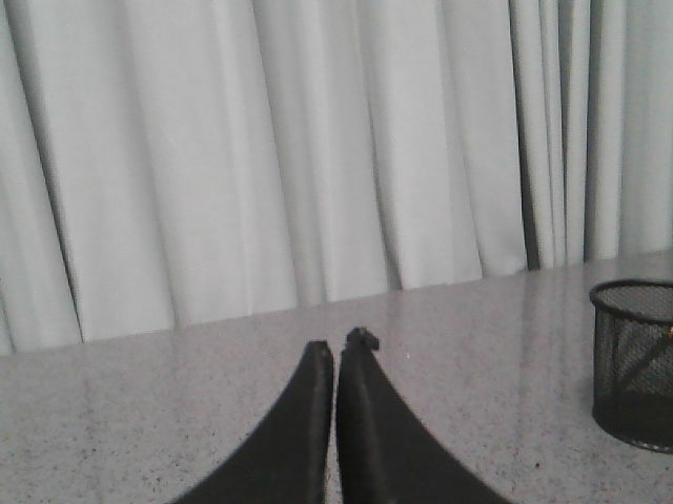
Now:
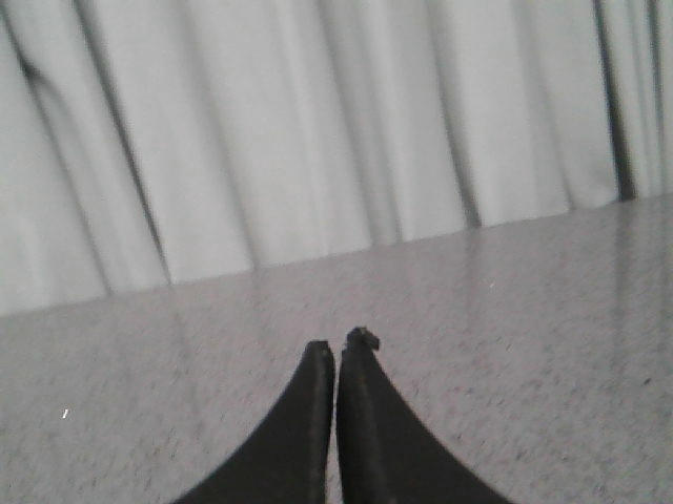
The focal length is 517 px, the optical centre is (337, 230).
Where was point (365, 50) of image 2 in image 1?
[298, 118]
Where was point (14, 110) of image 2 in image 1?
out of view
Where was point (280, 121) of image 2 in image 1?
[211, 179]
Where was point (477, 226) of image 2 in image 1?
[399, 289]
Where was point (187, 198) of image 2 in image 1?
[108, 253]
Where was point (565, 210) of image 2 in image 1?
[478, 277]
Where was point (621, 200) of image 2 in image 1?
[529, 269]
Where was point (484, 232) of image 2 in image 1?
[405, 295]
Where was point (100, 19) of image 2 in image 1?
[28, 69]
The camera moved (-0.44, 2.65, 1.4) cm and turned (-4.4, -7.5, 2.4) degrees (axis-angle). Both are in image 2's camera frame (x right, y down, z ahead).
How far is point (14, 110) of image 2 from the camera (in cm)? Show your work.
Match in image 1: out of view, so can't triangulate
Estimated depth ≈ 56.5 cm
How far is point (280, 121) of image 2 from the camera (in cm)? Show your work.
Match in image 1: (211, 179)
Lens distortion: small
With the camera's turn undone = (211, 179) rotated by (4.4, 7.5, -2.4) degrees = (277, 144)
Parallax in y = 144 − 121 = 23 px
Pixels from centre = 144 − 230 = -86 px
Depth = (focal length × move down − pixels from centre × move ahead) / parallax = (517 × 2.65 − (-86) × 1.4) / 23 = (1370.05 − (-120.4)) / 23 = 1490.45 / 23 = 64.8 cm
